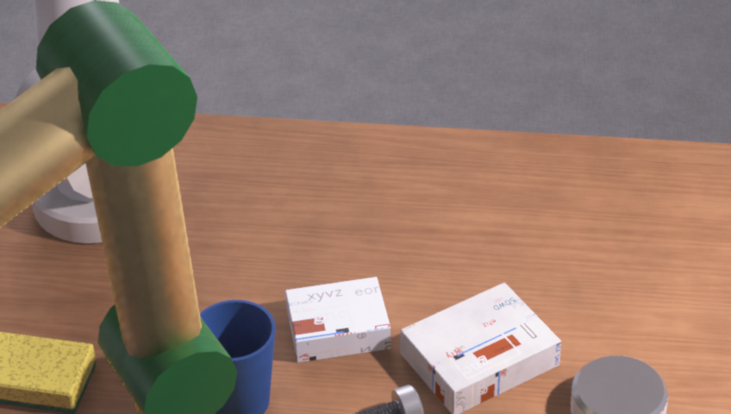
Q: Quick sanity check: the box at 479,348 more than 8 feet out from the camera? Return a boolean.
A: false
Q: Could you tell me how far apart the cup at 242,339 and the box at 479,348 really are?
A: 0.7 feet
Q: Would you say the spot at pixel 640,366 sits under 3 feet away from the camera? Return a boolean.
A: false
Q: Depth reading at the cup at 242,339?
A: 4.9 feet
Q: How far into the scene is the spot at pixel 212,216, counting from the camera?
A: 5.6 feet
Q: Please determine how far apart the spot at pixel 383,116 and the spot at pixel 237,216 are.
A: 4.5 feet
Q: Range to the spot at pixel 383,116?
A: 10.0 feet
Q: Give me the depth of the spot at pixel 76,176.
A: 5.2 feet
